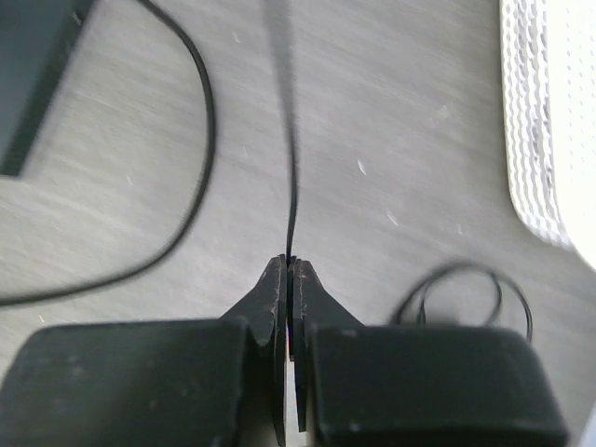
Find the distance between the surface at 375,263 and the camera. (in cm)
The depth is 30.2 centimeters.
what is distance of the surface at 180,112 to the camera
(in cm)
Around 28.6 centimeters.
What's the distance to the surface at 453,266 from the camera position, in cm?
That's 30.8 centimeters.
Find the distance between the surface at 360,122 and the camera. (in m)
Maybe 0.298 meters.
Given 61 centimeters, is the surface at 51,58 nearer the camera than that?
yes
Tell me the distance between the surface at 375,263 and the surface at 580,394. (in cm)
Roughly 22.3 centimeters.
